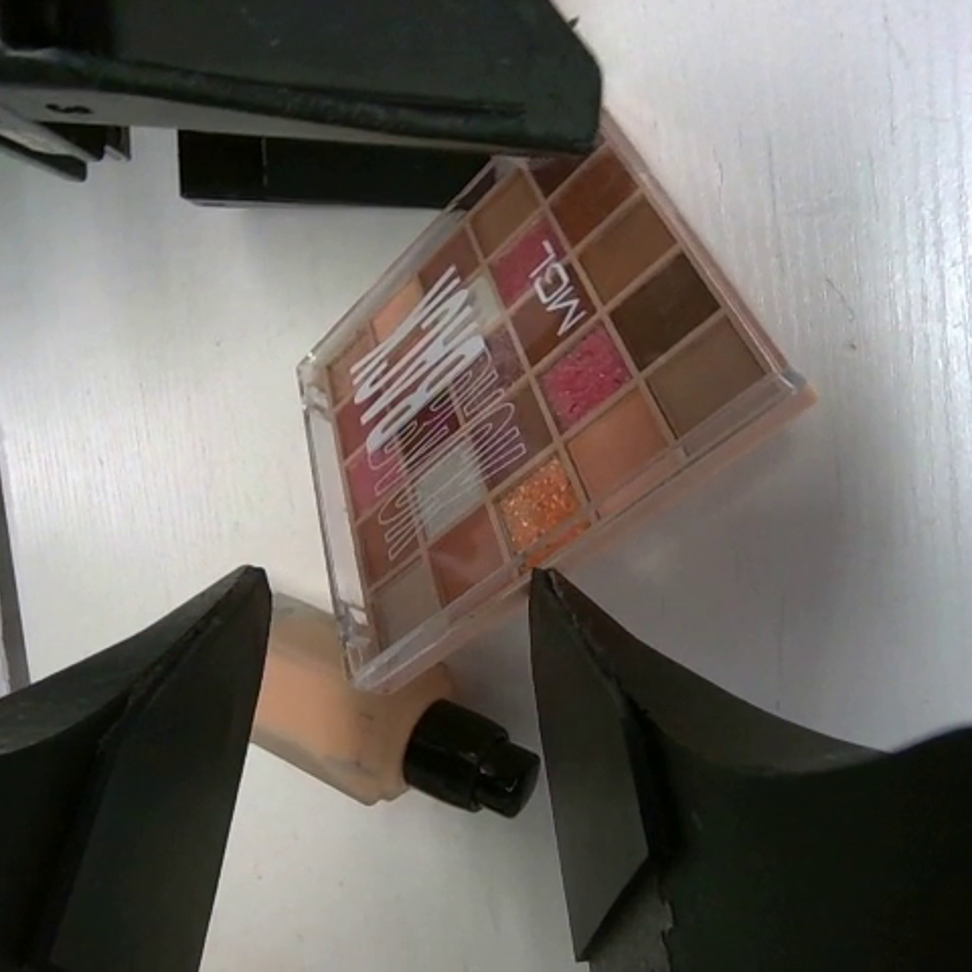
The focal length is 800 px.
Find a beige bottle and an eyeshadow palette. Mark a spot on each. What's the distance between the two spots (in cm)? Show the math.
Beige bottle: pixel (375, 748), depth ≈ 19.9 cm
Eyeshadow palette: pixel (555, 363), depth ≈ 16.3 cm
Gap in the image plane ≈ 9.9 cm
Depth gap = 19.9 - 16.3 = 3.6 cm
Total distance = √(gap in the image plane² + depth gap²) = √(9.9² + 3.6²) = 10.5 cm
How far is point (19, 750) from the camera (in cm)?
6.5
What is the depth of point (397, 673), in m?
0.172
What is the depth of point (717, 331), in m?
0.142
